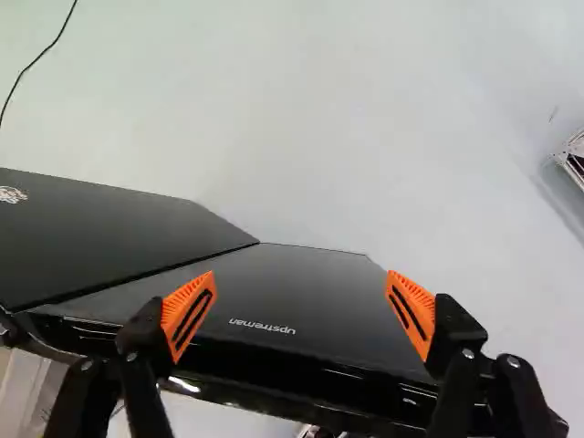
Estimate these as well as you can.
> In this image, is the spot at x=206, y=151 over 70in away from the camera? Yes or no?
No
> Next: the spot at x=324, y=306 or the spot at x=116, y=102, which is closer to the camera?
The spot at x=324, y=306
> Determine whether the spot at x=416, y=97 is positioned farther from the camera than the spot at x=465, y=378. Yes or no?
Yes
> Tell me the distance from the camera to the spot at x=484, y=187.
34.7in
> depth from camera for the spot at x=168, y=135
40.6in
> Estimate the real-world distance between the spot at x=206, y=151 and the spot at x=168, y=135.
8.3in
